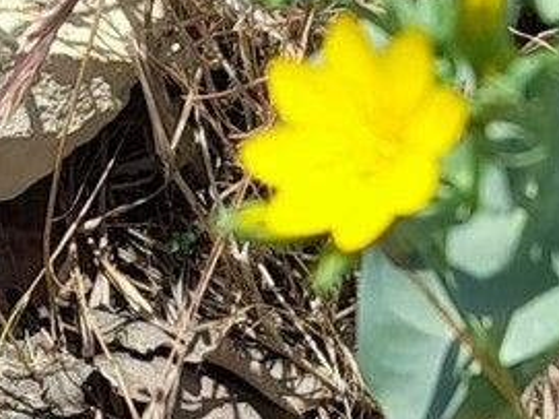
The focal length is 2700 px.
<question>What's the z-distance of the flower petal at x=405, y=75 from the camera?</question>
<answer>roughly 26.3 centimeters</answer>
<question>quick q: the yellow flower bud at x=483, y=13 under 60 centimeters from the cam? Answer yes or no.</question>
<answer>yes</answer>
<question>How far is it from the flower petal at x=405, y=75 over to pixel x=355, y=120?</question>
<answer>roughly 0.7 centimeters</answer>
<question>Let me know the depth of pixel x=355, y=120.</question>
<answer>roughly 26.4 centimeters</answer>
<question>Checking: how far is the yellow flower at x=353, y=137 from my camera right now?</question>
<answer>roughly 26.3 centimeters</answer>
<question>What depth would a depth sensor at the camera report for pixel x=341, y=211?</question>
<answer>roughly 25.6 centimeters</answer>
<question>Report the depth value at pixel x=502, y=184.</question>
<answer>roughly 28.0 centimeters</answer>
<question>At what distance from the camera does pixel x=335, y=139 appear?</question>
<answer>roughly 26.6 centimeters</answer>
